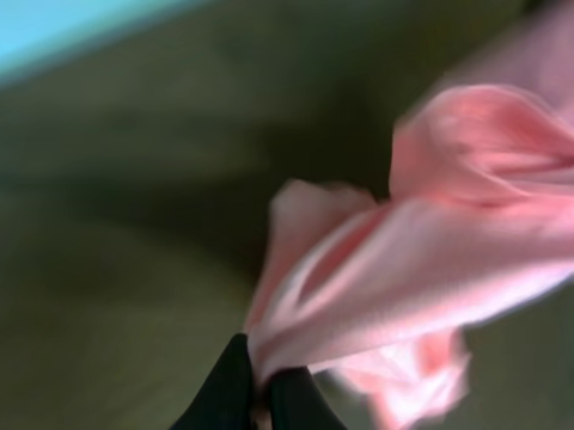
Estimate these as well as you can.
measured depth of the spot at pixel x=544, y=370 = 13 inches
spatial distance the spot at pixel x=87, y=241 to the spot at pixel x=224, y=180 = 5 inches
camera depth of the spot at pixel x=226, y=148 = 14 inches
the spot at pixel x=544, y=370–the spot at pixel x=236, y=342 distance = 14 inches
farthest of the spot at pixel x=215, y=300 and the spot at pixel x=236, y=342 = The spot at pixel x=215, y=300
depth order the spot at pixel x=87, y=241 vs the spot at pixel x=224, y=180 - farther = The spot at pixel x=224, y=180
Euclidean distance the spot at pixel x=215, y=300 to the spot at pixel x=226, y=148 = 6 inches
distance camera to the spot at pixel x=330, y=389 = 11 inches
